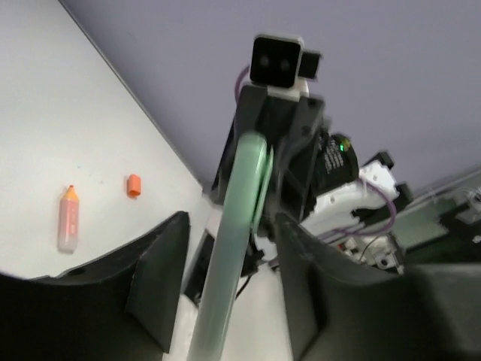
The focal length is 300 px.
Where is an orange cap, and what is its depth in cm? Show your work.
Position in the image: (134, 183)
Edges: (134, 174), (134, 197)
Apparent span = 197 - 174 = 23 px
Real span ≈ 4.4 cm
Depth = focal length · real span / apparent span = 300 · 4.4 / 23 = 57.4 cm
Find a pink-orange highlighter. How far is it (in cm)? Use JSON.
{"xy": [68, 242], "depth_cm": 39.3}
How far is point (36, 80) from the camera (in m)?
0.49
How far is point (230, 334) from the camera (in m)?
0.60
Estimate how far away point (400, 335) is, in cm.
3.6
